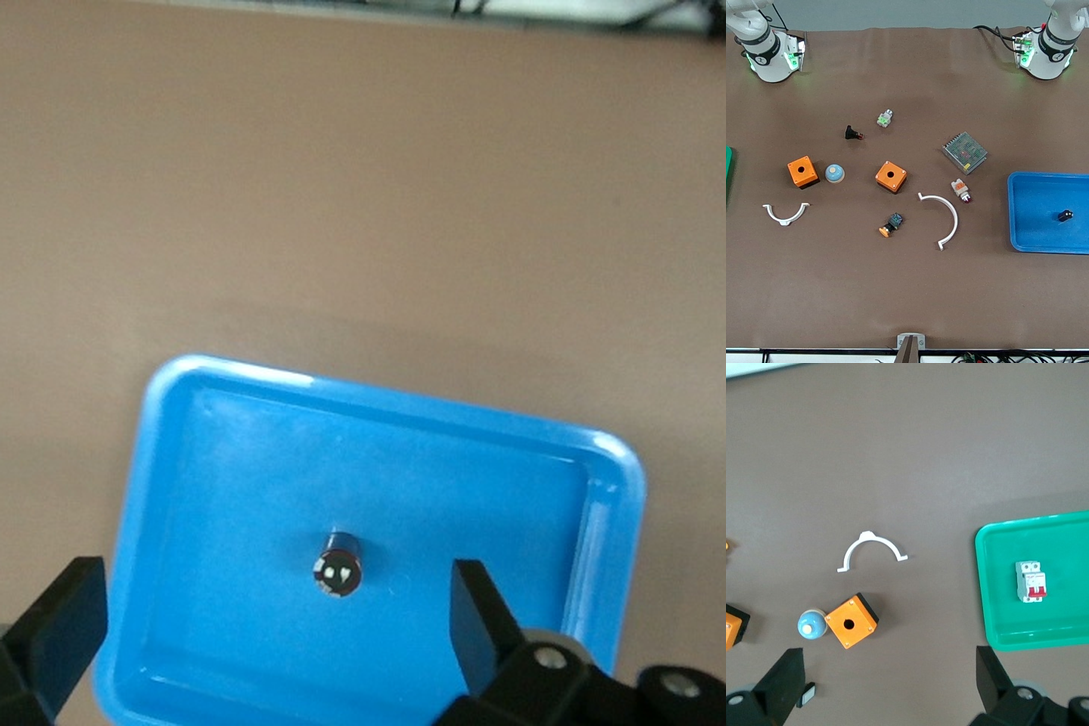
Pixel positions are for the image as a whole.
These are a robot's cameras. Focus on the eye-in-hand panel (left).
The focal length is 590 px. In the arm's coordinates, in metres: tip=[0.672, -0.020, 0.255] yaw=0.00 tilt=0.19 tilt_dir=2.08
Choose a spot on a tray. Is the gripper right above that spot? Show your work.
Tray: at (221, 484)
Spot straight below the gripper: (334, 483)
Offset right in the image ≈ -0.082 m
Offset up in the image ≈ 0.000 m
Image right, in the arm's axes = (cos(yaw), sin(yaw)) = (cos(0.00), sin(0.00)) = (1.000, 0.000)
Image up, in the arm's axes = (-sin(yaw), cos(yaw)) = (0.000, 1.000)
Move = offset right * image right + offset up * image up = -0.082 * (1.000, 0.000) + 0.000 * (0.000, 1.000) = (-0.082, 0.000) m
New position = tip + move = (0.672, -0.020) + (-0.082, 0.000) = (0.590, -0.020) m
Length of the move = sqrt((-0.082)^2 + 0.000^2) = 0.082 m
Lined up (within 0.02 m)? 0.082 >= 0.02, so no
